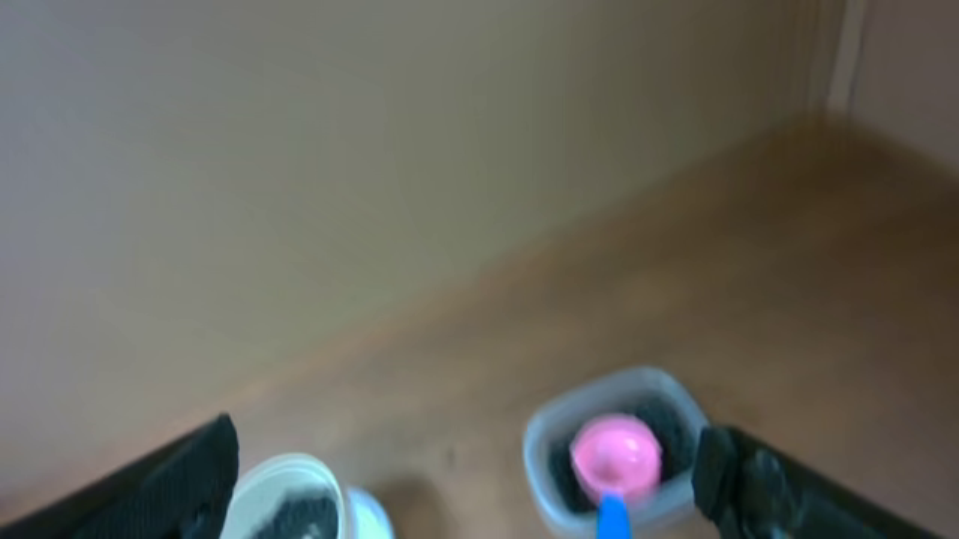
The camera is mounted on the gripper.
I'd like to know the width of the pink scoop. Report lengths in inches. Leave out the unit.
3.0

